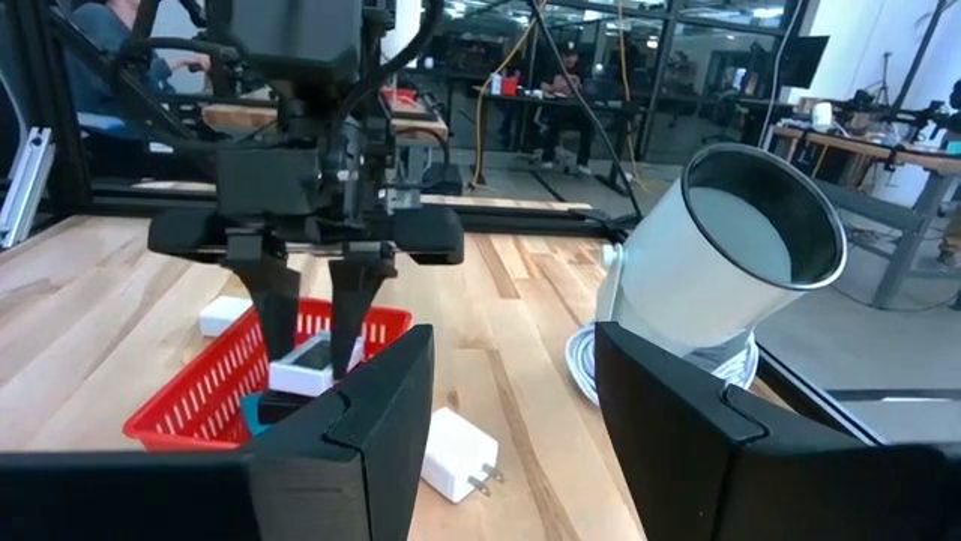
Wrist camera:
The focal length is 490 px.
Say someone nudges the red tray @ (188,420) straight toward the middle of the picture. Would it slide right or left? right
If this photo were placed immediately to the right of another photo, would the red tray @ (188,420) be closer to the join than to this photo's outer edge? yes
